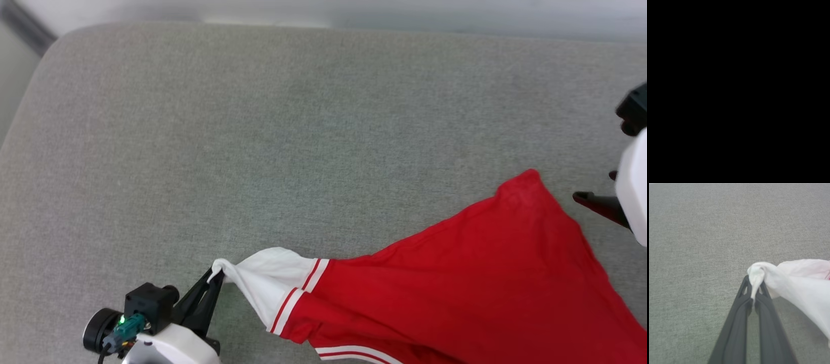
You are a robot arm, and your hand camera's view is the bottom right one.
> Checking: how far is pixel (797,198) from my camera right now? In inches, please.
I'd estimate 9.6 inches.
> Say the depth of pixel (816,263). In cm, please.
13.6 centimetres, roughly.
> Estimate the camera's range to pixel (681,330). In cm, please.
It's roughly 13.5 centimetres from the lens.
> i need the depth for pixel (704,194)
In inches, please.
10.6 inches from the camera.
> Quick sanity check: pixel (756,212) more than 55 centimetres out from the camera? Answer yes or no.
No.
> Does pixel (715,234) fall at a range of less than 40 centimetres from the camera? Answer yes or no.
Yes.
